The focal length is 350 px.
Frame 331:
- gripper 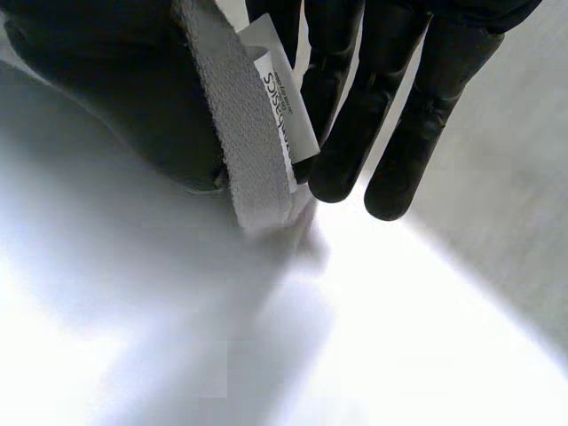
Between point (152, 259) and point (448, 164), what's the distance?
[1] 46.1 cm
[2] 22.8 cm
[1]
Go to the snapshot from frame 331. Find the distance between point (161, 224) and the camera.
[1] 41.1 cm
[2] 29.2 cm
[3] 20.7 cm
[2]
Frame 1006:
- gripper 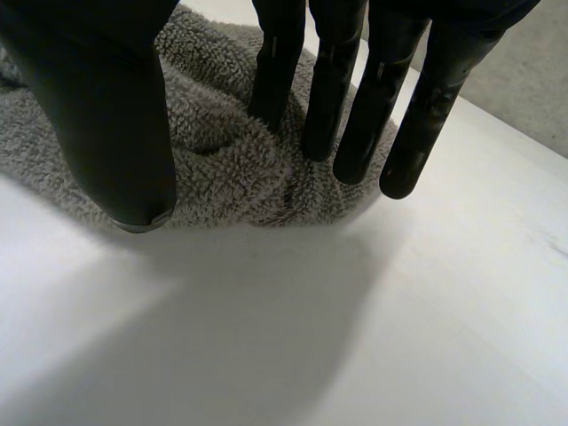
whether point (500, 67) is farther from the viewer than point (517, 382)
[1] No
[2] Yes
[2]
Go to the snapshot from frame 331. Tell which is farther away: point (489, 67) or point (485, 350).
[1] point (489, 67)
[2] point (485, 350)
[1]
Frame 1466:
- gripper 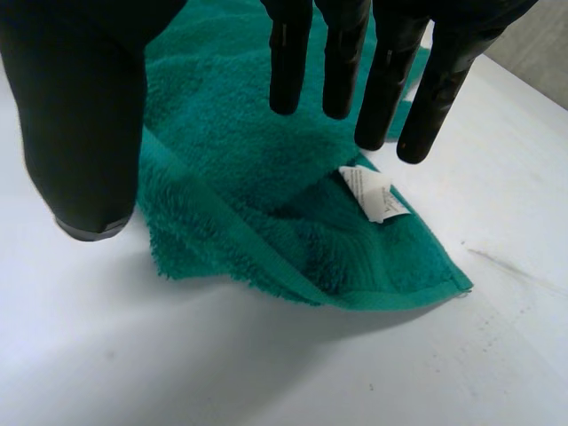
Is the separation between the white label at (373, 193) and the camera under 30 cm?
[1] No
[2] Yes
[2]
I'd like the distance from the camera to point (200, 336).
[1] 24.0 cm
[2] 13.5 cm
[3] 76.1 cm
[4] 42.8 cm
[2]
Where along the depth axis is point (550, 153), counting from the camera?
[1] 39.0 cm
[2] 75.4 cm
[1]
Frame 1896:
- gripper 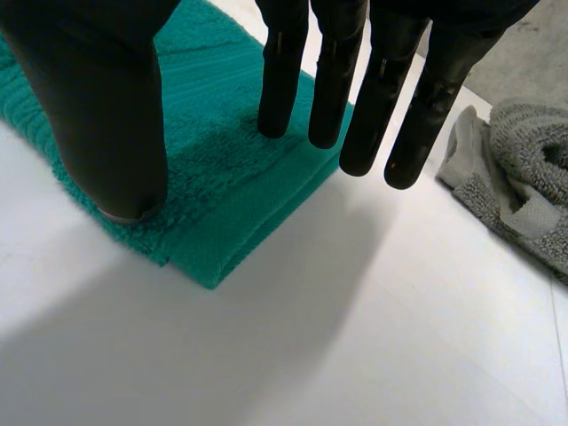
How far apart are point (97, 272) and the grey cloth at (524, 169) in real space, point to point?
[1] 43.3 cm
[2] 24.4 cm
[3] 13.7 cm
[2]
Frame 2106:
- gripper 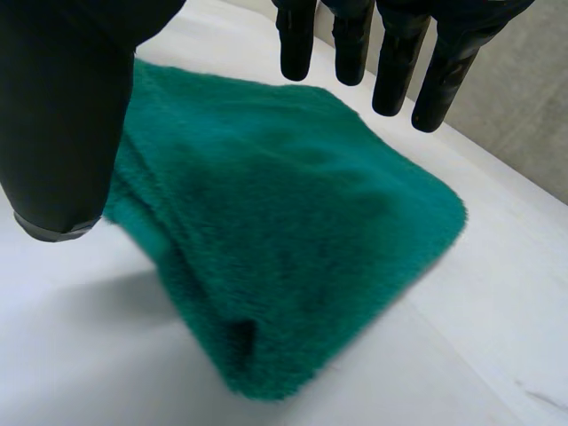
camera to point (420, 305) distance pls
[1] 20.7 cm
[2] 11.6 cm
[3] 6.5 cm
[1]
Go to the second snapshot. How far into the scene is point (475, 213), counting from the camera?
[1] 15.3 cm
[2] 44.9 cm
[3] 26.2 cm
[3]
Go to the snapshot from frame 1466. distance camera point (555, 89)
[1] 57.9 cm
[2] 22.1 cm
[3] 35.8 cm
[1]
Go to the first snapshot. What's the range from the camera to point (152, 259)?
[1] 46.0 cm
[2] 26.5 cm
[2]
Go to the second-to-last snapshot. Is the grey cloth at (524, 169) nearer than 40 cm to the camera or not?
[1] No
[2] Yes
[2]
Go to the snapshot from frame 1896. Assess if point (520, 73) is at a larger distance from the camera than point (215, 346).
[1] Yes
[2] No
[1]
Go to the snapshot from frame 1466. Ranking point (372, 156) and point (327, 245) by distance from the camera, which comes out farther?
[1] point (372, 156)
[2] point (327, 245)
[1]
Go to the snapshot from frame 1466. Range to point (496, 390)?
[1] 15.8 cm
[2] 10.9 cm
[1]
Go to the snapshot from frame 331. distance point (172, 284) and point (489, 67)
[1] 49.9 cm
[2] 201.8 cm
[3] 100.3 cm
[1]
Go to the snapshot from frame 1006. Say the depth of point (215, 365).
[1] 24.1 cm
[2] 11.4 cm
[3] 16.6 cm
[2]
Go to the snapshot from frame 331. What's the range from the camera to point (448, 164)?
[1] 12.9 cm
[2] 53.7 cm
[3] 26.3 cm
[2]
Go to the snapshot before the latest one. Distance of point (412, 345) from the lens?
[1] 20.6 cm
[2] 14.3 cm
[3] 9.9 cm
[2]
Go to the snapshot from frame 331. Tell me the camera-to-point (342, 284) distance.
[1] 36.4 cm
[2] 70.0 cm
[1]
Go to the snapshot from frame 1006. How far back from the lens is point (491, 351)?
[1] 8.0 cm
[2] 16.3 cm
[2]
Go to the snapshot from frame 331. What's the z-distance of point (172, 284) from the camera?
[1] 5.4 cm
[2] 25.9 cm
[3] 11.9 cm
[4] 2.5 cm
[2]
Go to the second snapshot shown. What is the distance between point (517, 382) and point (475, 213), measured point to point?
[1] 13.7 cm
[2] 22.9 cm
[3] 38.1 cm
[1]
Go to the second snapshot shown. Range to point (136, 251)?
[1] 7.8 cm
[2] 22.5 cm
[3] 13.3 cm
[3]
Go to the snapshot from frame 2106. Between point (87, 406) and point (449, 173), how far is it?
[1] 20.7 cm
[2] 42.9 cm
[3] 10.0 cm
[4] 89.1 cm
[2]
